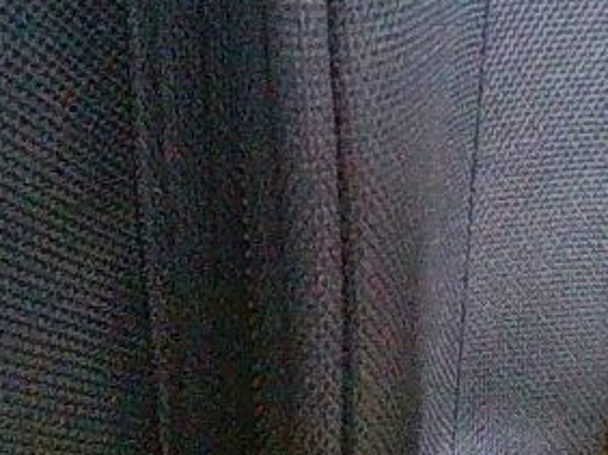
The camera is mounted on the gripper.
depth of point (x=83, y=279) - 90 mm.
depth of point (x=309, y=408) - 80 mm.
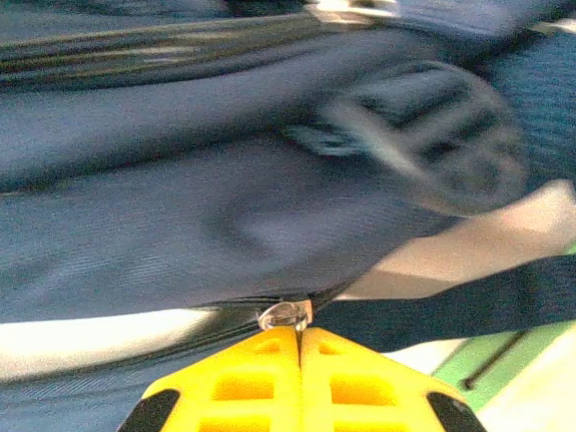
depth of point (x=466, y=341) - 150 mm.
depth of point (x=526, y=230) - 159 mm.
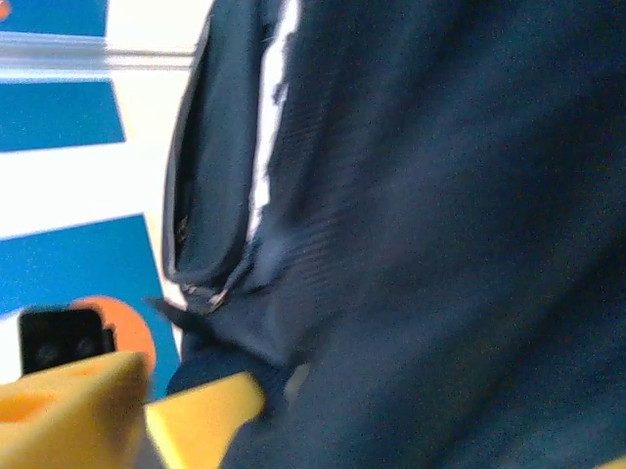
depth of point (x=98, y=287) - 549 mm.
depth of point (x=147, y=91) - 603 mm.
